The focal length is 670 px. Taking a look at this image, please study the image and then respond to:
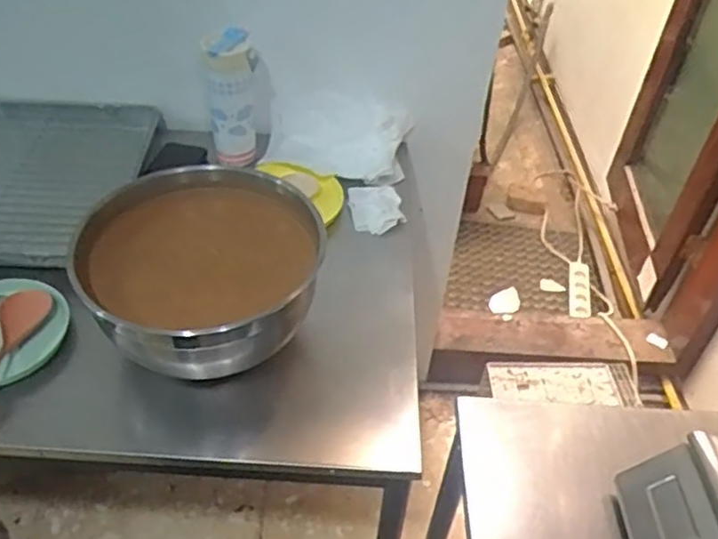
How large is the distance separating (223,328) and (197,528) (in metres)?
0.922

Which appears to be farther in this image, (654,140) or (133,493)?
(654,140)

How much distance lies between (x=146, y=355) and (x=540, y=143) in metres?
2.372

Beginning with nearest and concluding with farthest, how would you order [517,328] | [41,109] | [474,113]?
[41,109] < [474,113] < [517,328]

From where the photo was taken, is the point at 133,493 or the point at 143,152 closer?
the point at 143,152

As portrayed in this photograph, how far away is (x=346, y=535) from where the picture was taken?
1437mm

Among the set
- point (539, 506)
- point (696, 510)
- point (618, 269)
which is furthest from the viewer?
point (618, 269)

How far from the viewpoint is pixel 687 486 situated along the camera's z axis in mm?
665

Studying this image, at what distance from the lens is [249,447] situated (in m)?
0.764

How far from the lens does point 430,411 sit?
167.4cm

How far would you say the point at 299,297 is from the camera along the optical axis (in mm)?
744

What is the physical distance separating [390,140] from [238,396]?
0.538 meters

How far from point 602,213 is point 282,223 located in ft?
5.504

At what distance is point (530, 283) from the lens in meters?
2.155

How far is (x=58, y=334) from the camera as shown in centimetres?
84.4

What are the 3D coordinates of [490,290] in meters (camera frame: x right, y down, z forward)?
(0.422, 0.067, 2.170)

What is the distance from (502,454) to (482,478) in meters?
0.043

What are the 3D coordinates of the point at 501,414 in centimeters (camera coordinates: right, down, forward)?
(17.1, 17.4, 81.6)

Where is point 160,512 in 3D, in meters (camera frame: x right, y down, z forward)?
(-0.439, 0.537, 1.459)

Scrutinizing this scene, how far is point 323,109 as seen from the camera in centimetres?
119.1

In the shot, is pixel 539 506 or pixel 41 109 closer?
pixel 539 506

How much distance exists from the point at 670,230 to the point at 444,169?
73.5cm

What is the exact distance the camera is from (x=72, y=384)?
823mm
